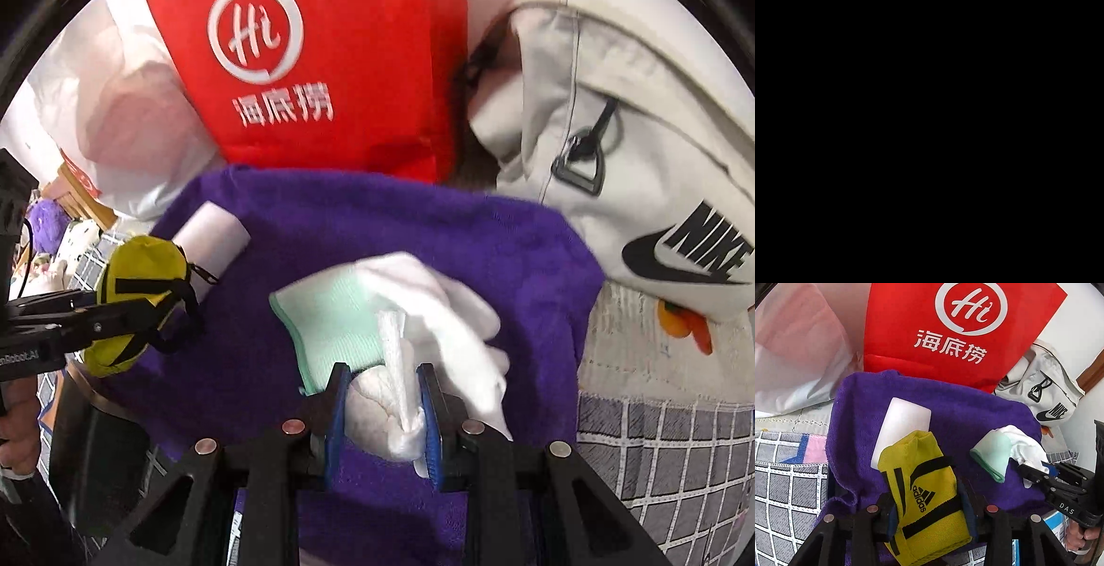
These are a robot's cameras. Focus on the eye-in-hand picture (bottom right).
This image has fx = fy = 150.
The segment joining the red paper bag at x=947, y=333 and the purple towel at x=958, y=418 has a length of 0.126 meters.
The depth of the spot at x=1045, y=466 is 0.170 meters.
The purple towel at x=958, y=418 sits 0.227 meters from the camera.
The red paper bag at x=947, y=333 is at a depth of 0.160 meters.
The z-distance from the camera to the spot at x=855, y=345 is 0.181 meters.
